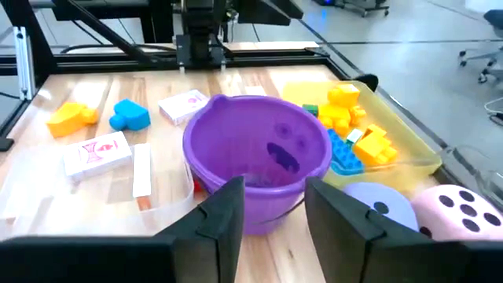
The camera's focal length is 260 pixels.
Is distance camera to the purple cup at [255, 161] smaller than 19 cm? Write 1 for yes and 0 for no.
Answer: 0
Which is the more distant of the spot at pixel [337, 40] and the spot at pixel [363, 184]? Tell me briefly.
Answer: Probably the spot at pixel [337, 40].
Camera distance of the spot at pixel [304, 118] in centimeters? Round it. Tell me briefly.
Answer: Close to 33 cm.
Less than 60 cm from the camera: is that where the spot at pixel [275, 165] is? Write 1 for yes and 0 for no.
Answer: 1
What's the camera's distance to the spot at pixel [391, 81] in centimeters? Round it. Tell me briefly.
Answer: The spot at pixel [391, 81] sits about 269 cm away.
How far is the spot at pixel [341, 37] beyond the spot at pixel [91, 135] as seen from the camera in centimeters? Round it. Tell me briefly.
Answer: About 307 cm further away.
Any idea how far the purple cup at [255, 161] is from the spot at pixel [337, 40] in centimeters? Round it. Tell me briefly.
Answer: Best guess: 351 cm.
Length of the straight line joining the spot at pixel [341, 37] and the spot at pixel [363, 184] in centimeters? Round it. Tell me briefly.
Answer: My estimate is 373 cm.
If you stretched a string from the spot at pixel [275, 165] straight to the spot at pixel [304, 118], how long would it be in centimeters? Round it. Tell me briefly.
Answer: Around 9 cm.
